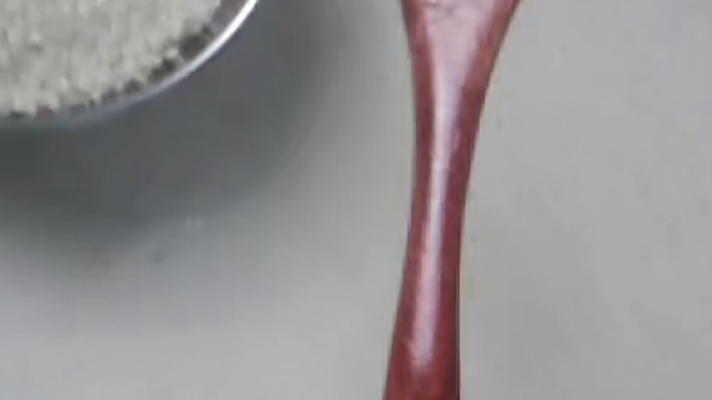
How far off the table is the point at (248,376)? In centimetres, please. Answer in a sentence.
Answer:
Relative to the table, the height of the point at (248,376) is 0.0 cm.
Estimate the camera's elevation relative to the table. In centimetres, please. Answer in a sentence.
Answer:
The camera is 27.1 cm above the table.
